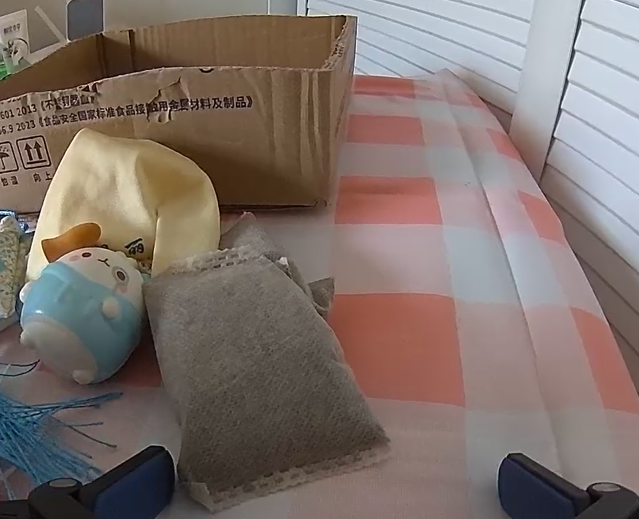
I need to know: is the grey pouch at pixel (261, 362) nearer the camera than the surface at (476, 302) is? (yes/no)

Yes.

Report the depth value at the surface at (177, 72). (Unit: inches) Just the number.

8.7

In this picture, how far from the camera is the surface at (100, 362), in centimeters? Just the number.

15.9

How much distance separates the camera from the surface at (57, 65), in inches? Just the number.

14.9

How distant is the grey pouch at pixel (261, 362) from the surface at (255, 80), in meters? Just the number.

0.136

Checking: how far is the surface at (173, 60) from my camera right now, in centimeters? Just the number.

45.1

